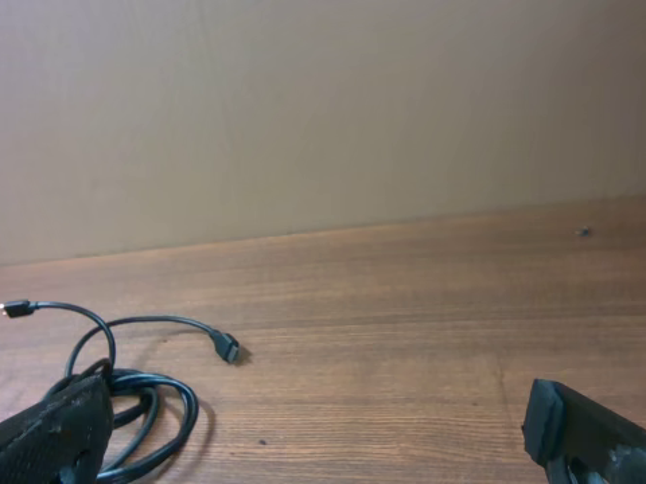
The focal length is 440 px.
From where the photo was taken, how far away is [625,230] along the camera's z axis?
49.4 cm

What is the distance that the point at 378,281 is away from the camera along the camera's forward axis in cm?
49.2

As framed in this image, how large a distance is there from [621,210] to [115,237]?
0.73m

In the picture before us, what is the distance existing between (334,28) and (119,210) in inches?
16.70

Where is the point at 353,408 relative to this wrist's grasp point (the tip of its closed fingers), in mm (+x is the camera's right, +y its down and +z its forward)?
(23, 93, 240)

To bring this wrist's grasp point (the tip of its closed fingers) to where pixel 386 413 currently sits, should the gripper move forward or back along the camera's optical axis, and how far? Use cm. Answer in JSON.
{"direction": "forward", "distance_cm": 23.0}

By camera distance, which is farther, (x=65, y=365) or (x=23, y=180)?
(x=23, y=180)

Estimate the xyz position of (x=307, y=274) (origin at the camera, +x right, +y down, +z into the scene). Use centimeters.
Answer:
(-1.9, 4.0, 53.8)

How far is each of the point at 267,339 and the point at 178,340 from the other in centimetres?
10.0

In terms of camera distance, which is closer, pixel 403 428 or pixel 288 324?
pixel 403 428

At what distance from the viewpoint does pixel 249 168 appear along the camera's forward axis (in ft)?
2.05

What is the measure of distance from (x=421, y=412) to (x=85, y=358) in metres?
0.35

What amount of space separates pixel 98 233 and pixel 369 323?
0.51 meters

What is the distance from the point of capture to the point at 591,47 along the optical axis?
50.0cm

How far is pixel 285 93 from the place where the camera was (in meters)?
0.57

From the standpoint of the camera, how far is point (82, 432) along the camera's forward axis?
83mm

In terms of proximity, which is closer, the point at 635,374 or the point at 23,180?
the point at 635,374

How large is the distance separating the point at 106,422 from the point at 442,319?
358 mm

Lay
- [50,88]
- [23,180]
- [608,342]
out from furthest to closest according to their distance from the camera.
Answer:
[23,180], [50,88], [608,342]

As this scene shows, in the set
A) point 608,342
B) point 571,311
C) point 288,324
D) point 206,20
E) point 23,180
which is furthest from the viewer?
point 23,180

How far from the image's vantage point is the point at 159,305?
53.4cm

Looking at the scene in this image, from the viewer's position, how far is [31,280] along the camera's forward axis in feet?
2.23

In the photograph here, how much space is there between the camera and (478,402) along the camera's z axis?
1.042ft

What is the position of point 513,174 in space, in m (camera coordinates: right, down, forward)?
(0.254, -0.091, 0.579)

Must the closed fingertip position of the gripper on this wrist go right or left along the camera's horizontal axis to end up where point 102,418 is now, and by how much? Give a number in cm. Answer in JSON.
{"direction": "left", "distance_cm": 4.6}

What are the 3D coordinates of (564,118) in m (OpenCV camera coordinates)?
(0.302, -0.154, 0.539)

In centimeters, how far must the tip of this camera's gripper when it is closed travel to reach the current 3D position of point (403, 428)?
24.3
